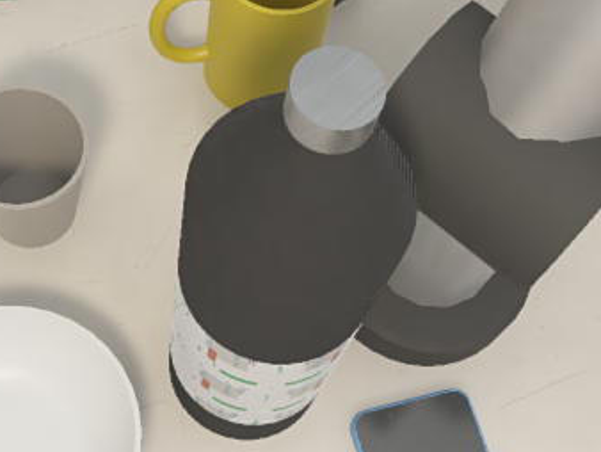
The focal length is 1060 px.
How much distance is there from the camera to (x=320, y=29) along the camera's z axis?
60.8 centimetres

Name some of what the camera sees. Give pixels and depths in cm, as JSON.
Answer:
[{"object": "bottle", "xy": [285, 244], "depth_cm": 36.3}, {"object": "bowl", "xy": [0, 443], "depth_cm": 56.7}]

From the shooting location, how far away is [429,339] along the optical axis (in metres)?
0.593

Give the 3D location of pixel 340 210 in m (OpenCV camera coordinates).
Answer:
(0.013, -0.005, 0.355)

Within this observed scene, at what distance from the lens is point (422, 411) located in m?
0.604

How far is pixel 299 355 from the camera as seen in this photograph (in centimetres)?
44.0

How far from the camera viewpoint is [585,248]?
66.9 centimetres

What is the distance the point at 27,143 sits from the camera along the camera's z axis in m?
0.609

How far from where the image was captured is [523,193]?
0.453 metres

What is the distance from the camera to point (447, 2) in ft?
2.390
